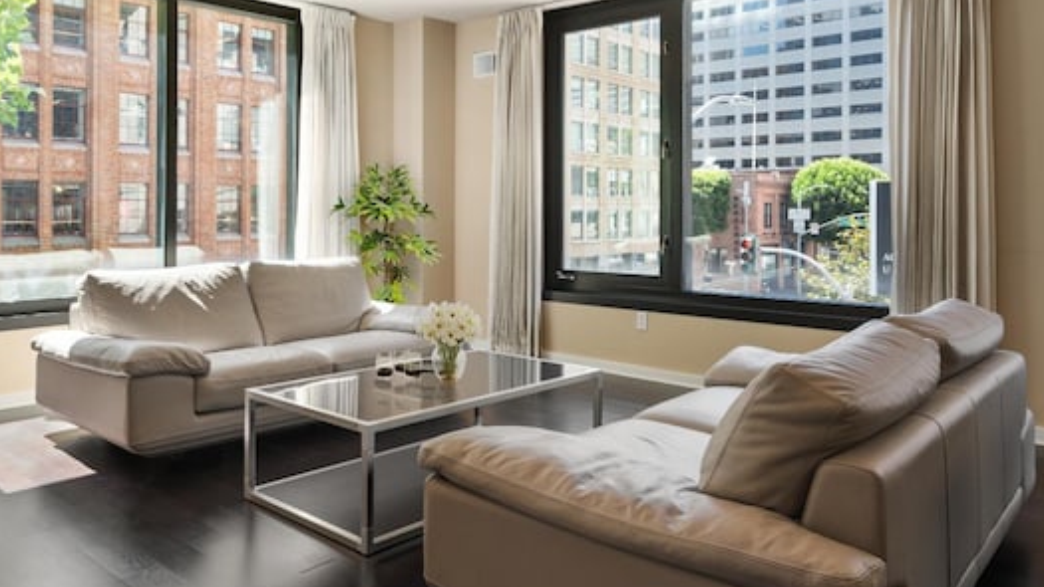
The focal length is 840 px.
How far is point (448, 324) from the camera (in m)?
3.644
